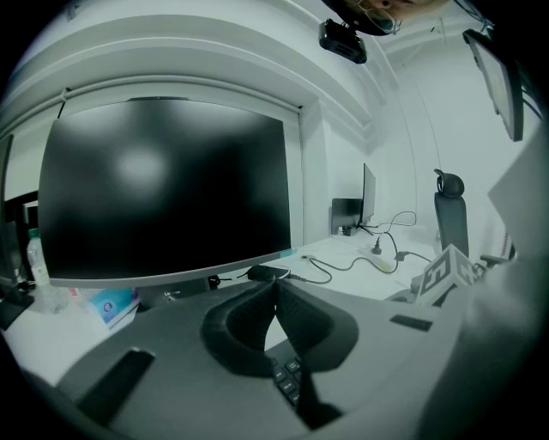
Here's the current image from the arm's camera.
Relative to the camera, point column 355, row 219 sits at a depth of 36.7 in.
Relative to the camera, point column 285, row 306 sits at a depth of 3.5 in.
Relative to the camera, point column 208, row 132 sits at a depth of 7.2 in.
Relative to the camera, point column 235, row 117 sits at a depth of 8.1 in.
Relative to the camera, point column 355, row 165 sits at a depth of 42.4 in.
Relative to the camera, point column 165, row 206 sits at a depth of 6.3 in.
